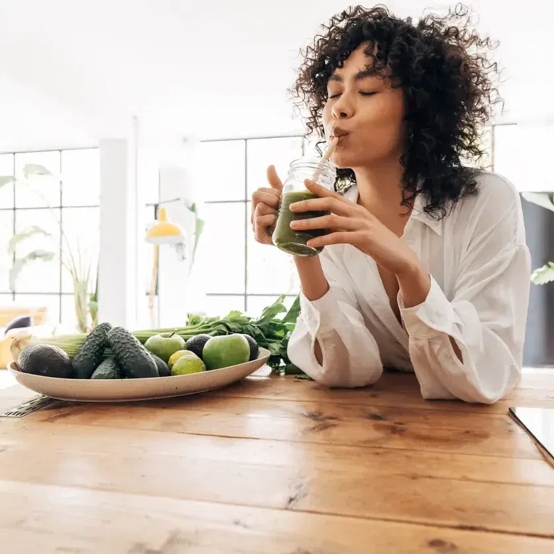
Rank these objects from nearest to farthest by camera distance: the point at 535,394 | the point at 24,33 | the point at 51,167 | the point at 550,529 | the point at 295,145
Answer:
the point at 550,529, the point at 535,394, the point at 295,145, the point at 24,33, the point at 51,167

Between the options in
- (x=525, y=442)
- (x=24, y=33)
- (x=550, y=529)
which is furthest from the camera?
(x=24, y=33)

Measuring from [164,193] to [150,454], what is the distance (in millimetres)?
7052

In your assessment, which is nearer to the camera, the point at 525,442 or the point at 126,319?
the point at 525,442

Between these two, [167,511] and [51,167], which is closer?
[167,511]

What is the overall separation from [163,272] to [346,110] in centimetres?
649

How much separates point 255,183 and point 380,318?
700 centimetres

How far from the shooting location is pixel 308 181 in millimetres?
868

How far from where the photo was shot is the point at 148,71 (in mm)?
4969

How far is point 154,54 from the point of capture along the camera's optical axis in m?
4.57

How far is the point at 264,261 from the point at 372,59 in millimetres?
6782

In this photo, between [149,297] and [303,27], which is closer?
[303,27]

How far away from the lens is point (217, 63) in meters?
4.82

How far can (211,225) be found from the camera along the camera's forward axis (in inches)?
317

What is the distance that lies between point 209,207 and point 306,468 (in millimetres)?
7662

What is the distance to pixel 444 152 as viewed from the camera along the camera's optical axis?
1.35m

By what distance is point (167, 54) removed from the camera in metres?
4.58

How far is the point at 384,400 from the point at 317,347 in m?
0.23

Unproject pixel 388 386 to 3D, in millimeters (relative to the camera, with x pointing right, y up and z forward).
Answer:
(267, -261, 1227)

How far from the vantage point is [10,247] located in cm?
677

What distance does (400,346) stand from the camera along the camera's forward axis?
1.40 metres

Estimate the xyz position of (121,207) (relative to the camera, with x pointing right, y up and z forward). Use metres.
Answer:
(-1.94, 0.87, 6.41)

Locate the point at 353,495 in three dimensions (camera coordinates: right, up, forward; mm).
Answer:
(89, -254, 596)
